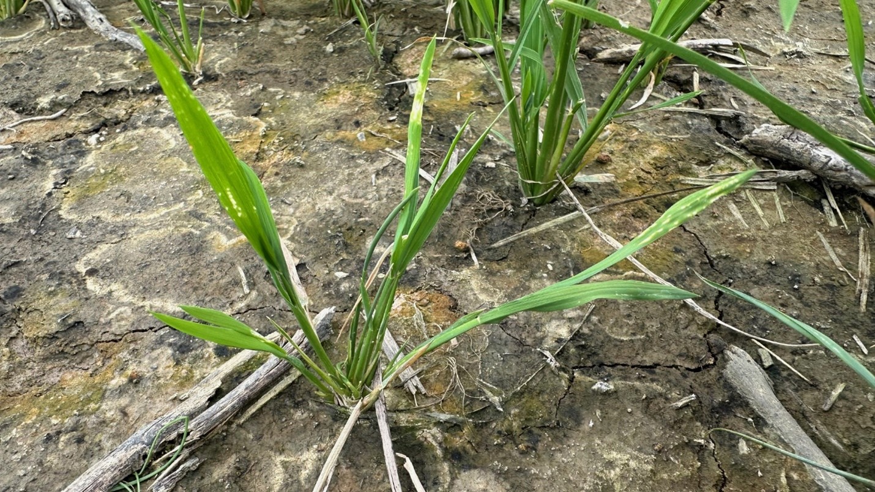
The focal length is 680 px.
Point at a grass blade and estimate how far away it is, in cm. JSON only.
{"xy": [231, 186], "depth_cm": 23.2}
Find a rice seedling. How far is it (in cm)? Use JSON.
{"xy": [400, 253], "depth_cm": 28.2}
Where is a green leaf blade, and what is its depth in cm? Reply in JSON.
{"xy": [667, 221], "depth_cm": 24.3}
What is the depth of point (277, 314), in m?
0.378
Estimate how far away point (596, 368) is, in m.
0.350
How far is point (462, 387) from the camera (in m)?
0.340
